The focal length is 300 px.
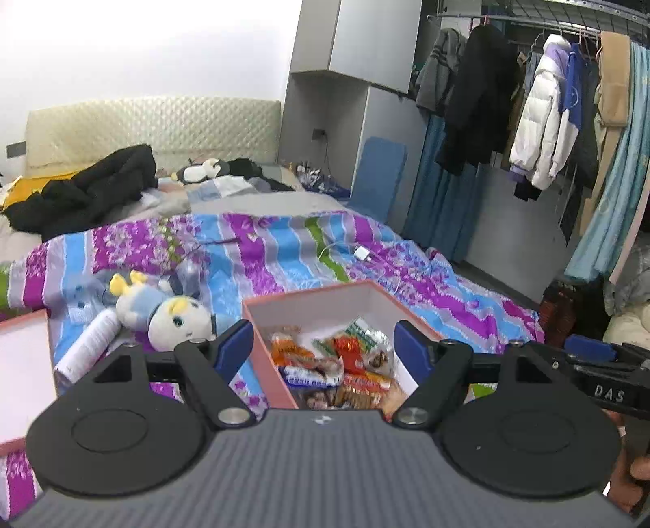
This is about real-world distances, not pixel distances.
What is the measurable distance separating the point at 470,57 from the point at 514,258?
1.578 meters

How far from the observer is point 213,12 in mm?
1482

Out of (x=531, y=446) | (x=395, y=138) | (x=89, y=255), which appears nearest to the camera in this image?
(x=531, y=446)

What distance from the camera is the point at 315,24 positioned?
64.16 inches

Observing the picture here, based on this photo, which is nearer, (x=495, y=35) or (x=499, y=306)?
(x=499, y=306)

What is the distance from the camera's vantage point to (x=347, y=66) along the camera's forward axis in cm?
168.8

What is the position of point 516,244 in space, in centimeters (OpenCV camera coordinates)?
(149.6, -8.4, 203.8)

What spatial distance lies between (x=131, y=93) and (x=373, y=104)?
166.7cm

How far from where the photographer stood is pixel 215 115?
179.7cm

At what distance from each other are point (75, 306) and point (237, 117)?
174.2cm

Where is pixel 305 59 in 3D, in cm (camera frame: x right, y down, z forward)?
(-13.5, -134.8, 178.4)

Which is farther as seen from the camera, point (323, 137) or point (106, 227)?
point (323, 137)

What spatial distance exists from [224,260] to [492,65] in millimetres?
1529

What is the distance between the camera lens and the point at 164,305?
0.516m

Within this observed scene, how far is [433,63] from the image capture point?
138.2 cm

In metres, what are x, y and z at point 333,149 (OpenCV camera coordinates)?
(0.066, -0.829, 2.290)

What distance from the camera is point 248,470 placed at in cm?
4.3

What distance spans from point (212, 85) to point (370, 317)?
1893mm

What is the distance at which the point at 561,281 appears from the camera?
144.0 centimetres

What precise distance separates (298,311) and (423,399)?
0.579 meters

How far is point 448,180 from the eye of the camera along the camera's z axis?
2355 mm

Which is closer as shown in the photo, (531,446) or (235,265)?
(531,446)

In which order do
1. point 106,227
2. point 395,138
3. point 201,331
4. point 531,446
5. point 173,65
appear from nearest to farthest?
point 531,446 < point 201,331 < point 106,227 < point 173,65 < point 395,138
